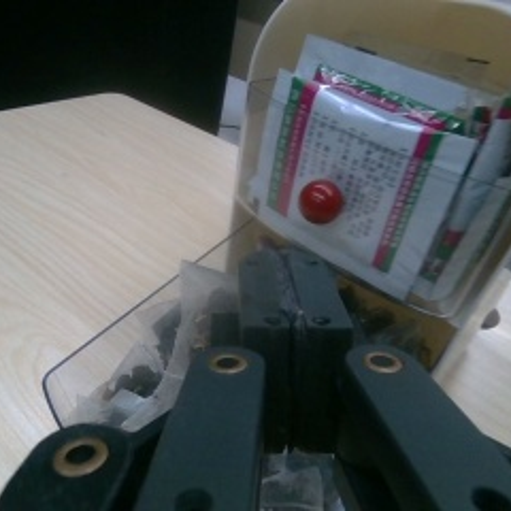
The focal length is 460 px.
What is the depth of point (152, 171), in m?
0.476
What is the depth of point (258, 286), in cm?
10.1
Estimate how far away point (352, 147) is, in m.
0.171
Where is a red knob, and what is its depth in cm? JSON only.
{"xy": [320, 196], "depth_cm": 17.6}
